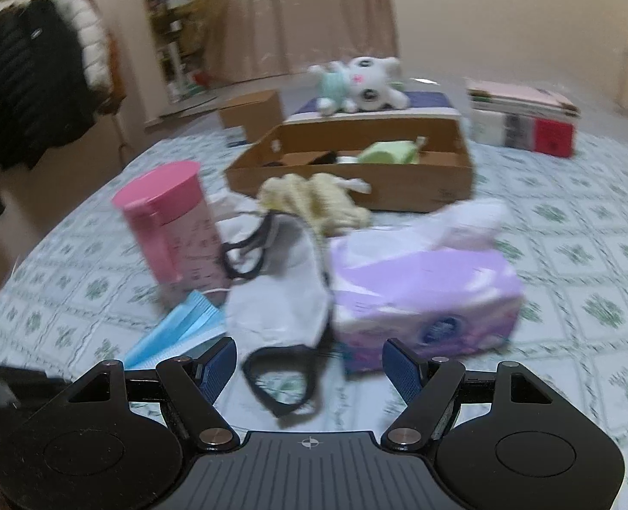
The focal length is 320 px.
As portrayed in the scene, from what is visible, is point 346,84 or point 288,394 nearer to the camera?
point 288,394

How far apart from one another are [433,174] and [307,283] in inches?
8.05

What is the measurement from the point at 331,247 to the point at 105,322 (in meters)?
0.282

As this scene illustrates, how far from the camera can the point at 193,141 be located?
0.842 m

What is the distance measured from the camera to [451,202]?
0.363 meters

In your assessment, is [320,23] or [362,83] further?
[320,23]

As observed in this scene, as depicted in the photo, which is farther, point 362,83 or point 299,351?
point 362,83

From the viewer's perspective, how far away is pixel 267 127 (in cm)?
70.5

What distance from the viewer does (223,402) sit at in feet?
0.745

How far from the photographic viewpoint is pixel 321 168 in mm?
385

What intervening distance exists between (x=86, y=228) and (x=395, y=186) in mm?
585

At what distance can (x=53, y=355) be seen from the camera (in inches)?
11.16

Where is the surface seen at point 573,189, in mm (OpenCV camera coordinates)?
(399, -105, 368)

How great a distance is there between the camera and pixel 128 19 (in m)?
1.278

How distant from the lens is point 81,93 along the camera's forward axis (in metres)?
0.853

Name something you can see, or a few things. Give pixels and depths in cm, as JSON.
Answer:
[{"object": "purple tissue pack", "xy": [421, 288], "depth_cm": 19.6}]

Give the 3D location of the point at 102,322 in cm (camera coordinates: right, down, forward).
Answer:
(-25.2, 7.7, 31.6)

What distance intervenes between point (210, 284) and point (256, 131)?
517mm
